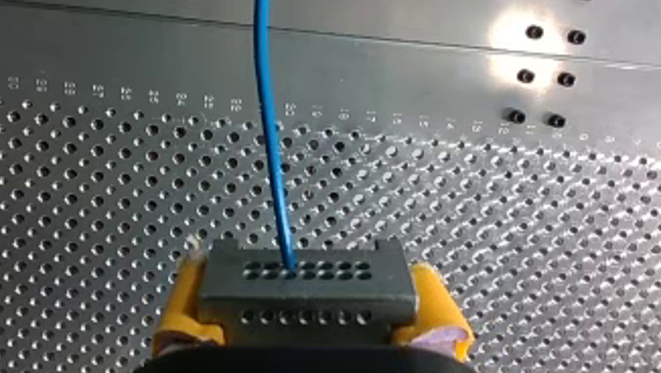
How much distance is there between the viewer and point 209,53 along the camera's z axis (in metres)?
0.432

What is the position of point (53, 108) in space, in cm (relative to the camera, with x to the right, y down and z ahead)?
(-20.2, -5.7, 43.8)

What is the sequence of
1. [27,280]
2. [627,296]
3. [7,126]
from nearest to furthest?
[7,126], [27,280], [627,296]

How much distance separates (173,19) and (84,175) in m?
0.135

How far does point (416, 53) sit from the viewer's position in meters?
0.441

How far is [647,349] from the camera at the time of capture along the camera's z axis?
1.732 ft

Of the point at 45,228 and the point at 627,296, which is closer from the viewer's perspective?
the point at 45,228

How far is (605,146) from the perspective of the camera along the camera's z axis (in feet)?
1.545

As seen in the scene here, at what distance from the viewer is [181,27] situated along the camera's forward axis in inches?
16.73

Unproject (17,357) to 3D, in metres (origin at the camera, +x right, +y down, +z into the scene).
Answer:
(-0.259, 0.142, 0.495)

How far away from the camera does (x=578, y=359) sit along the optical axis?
52.7cm

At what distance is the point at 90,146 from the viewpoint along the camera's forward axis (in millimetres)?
446

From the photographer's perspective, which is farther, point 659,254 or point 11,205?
point 659,254

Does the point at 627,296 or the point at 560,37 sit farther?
the point at 627,296

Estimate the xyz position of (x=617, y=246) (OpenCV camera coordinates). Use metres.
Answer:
(0.226, 0.047, 0.497)

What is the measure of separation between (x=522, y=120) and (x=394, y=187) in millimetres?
105

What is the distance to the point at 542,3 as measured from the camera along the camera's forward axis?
43.6 centimetres

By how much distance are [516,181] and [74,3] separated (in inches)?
13.64

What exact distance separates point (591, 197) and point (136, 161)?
0.349 meters

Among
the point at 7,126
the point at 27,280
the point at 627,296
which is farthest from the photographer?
the point at 627,296

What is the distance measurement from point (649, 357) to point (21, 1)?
22.27 inches

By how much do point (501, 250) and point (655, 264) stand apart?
4.93 inches

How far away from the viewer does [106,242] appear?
18.49 inches
